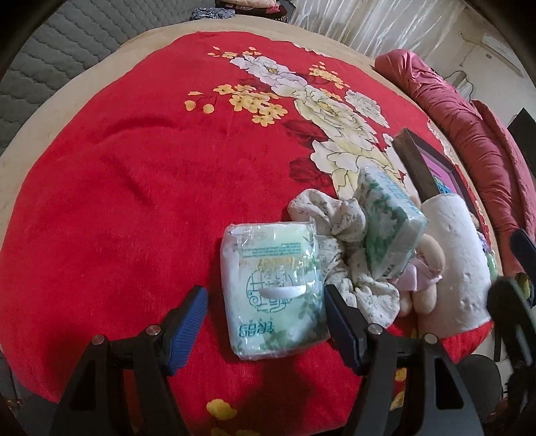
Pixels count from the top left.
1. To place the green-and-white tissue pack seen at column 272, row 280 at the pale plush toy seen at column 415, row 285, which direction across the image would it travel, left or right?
right
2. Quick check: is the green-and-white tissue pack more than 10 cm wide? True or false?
False.
